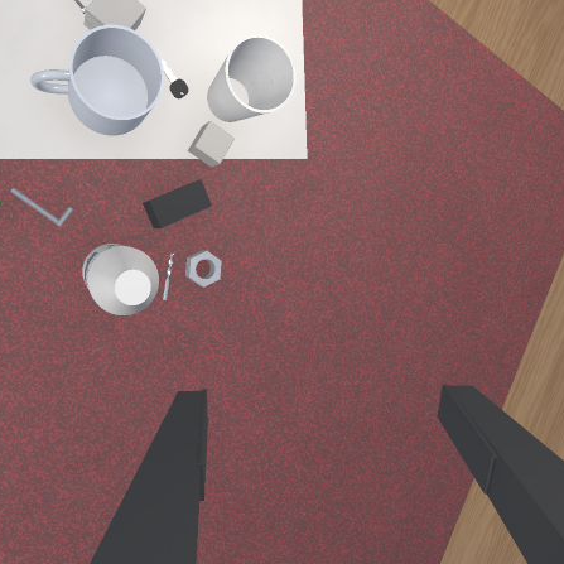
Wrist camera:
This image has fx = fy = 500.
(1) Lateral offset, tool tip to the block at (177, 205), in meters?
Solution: 0.081 m left, roughly.
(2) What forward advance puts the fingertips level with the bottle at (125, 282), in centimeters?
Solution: About 26.7 cm, forward only.
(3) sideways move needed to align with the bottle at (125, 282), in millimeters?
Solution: 110 mm left to line up with the bottle at (125, 282).
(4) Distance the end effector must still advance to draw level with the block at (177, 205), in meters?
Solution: 0.431 m or so.
